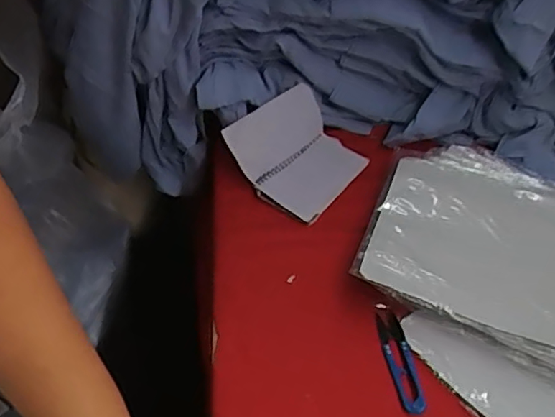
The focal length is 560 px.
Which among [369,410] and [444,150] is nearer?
[369,410]

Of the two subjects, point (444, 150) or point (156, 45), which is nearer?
point (156, 45)

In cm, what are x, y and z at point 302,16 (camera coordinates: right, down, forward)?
(2.9, -22.5, 65.7)

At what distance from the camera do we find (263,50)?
69.1cm

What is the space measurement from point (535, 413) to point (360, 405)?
0.541ft

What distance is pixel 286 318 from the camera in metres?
0.56

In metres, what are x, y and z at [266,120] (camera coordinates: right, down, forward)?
(-0.014, -0.111, 0.703)

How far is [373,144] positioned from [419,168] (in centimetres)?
9.4

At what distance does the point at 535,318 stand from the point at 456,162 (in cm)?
23.2

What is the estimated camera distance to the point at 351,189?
2.279 feet

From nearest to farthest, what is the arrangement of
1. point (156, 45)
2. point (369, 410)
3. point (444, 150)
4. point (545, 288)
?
point (369, 410), point (545, 288), point (156, 45), point (444, 150)

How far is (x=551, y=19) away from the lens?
2.178 ft

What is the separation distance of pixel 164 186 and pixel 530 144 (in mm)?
498

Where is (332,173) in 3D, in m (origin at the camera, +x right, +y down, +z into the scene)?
(0.069, -0.044, 0.708)

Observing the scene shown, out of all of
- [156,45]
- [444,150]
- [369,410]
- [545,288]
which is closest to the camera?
[369,410]

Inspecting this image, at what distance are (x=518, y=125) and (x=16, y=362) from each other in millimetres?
673

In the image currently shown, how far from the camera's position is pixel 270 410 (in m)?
0.50

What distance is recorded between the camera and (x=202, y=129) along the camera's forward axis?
0.73 metres

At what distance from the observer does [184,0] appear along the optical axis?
61.1 centimetres

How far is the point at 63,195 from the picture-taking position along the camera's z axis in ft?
2.85

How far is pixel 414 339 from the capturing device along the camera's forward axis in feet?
1.85

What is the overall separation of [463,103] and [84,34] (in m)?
0.50

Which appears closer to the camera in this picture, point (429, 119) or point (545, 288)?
point (545, 288)
